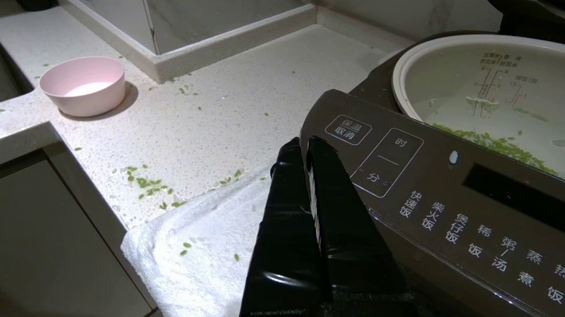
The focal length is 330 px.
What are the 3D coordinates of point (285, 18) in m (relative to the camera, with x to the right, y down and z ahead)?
(0.006, -0.300, 0.695)

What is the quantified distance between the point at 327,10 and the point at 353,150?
26.14 inches

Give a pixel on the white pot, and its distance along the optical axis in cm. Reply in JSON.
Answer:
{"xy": [463, 80], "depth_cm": 35.5}

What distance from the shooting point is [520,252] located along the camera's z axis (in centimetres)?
12.7

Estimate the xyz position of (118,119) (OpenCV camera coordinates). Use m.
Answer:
(-0.248, -0.058, 0.489)

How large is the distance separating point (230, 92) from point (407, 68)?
33.2 centimetres

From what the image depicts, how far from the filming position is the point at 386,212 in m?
0.145

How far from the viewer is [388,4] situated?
64.1 centimetres

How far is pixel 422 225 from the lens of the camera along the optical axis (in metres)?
0.138

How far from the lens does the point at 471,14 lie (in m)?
0.543

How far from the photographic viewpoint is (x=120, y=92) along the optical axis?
498 millimetres

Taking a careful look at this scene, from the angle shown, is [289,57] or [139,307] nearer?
[289,57]

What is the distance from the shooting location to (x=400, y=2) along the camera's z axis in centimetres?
62.3

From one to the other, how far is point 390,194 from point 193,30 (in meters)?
0.525

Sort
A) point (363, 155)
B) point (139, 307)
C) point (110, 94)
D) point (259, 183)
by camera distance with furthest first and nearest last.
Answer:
1. point (139, 307)
2. point (110, 94)
3. point (259, 183)
4. point (363, 155)

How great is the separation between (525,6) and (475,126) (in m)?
0.128

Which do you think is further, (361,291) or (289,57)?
(289,57)

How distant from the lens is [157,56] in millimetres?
547
